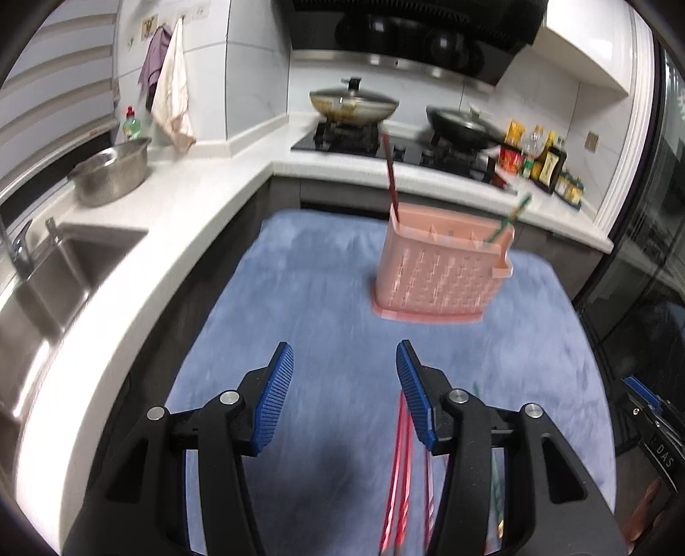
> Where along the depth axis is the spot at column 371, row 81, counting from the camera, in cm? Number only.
91.7
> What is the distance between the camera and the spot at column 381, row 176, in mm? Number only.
655
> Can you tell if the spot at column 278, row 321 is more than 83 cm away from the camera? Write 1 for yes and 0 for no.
0
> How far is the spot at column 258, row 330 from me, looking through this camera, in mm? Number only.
336
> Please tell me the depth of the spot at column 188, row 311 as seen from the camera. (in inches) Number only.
15.7
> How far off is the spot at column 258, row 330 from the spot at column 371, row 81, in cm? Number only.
112.7
